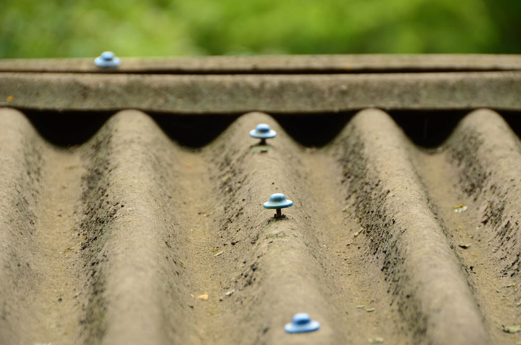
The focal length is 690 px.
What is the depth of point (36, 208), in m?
0.829
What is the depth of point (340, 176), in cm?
90.5
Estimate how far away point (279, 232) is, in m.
0.728
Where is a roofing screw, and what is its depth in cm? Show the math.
Pixel: (301, 323)
Endpoints: (284, 326), (319, 322)
Apparent span = √((319 - 284)² + (326 - 322)²) = 35 px
Real span ≈ 3.1 cm
Distance = focal length × real span / apparent span = 690 × 3.1 / 35 = 61.1 cm
